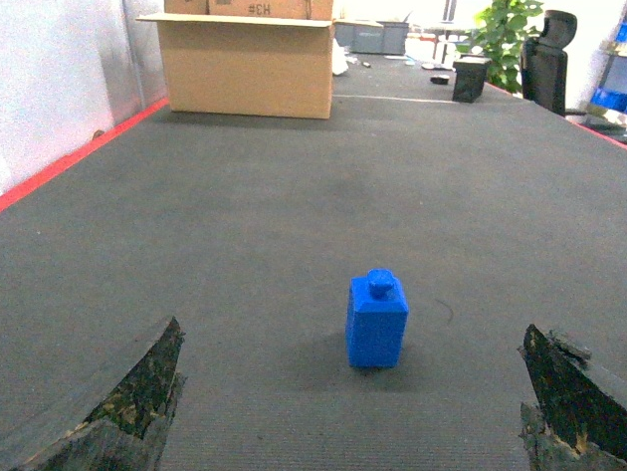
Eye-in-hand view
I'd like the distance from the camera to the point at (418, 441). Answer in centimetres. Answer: 30.6 centimetres
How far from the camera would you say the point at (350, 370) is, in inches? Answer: 14.2 inches
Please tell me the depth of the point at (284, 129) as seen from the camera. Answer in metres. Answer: 1.033 metres
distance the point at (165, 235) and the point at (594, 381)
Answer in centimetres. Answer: 55.3 centimetres
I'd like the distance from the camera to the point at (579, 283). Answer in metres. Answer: 0.488 metres
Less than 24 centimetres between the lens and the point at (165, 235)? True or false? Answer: false
